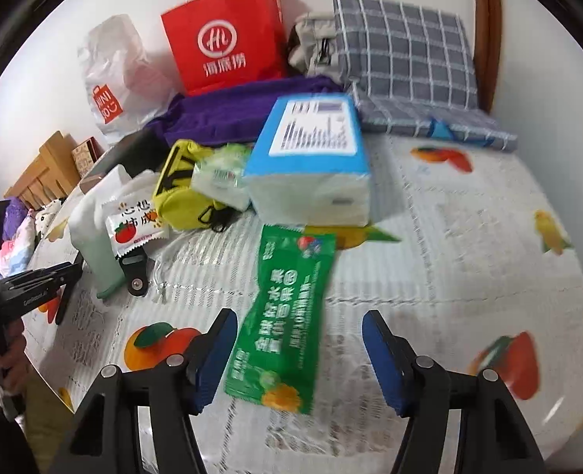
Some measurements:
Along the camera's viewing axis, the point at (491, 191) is 7.8 inches out.
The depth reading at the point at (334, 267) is 6.6 inches.
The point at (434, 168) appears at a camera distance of 8.9 inches.
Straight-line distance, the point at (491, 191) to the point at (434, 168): 3.0 inches.
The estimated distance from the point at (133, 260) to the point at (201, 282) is 2.9 inches.
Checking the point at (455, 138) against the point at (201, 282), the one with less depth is the point at (201, 282).
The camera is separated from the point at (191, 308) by 6.5 inches.
